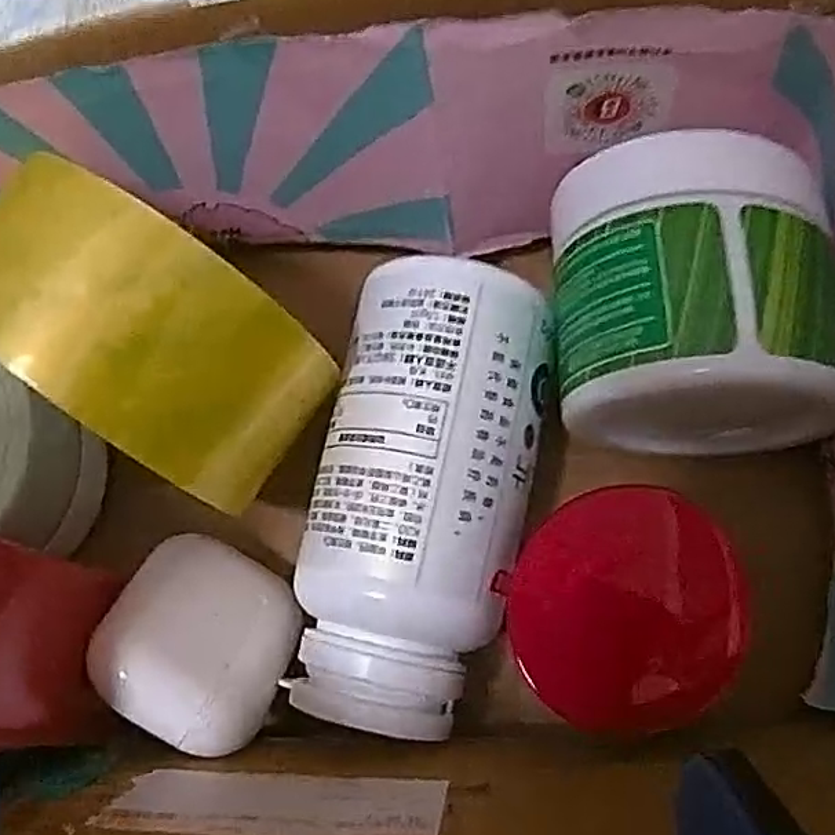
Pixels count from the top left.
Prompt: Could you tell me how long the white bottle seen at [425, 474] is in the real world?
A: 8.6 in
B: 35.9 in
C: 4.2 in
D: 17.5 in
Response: C: 4.2 in

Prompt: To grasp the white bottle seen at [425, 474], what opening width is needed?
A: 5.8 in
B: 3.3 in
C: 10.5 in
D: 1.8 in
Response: D: 1.8 in

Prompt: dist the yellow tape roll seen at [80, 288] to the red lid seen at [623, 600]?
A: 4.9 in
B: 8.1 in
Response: A: 4.9 in

